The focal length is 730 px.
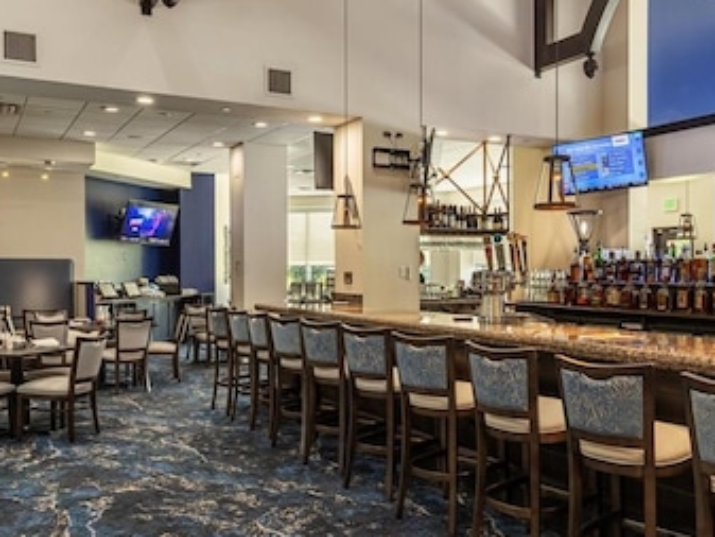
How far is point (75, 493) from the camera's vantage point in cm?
476

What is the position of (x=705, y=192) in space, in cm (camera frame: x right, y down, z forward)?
(461, -101, 924)

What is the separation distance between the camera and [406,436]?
405cm

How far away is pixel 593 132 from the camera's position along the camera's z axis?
878cm

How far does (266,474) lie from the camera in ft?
16.5

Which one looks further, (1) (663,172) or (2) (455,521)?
(1) (663,172)

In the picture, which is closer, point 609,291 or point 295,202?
point 609,291

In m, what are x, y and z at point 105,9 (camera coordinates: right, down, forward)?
(-2.17, -2.24, 6.51)

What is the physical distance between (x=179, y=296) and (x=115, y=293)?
41.4 inches

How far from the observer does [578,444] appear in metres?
2.86

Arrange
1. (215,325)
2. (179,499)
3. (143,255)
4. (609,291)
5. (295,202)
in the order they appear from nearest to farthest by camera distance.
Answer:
1. (179,499)
2. (609,291)
3. (215,325)
4. (143,255)
5. (295,202)

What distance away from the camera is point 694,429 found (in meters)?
2.35

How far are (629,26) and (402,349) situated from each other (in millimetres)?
6171

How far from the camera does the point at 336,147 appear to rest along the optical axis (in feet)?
26.8

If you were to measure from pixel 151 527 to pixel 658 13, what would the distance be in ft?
25.7

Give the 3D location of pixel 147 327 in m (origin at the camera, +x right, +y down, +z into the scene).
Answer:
(-2.31, 0.66, 8.29)

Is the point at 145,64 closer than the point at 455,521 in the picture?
No

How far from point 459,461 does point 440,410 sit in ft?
1.54

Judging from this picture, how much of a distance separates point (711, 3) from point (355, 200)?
530 cm

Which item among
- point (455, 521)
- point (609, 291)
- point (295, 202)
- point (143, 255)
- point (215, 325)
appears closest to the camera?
point (455, 521)

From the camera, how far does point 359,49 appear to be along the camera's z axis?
757 cm

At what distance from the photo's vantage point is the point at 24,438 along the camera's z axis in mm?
6351

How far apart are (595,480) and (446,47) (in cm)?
571
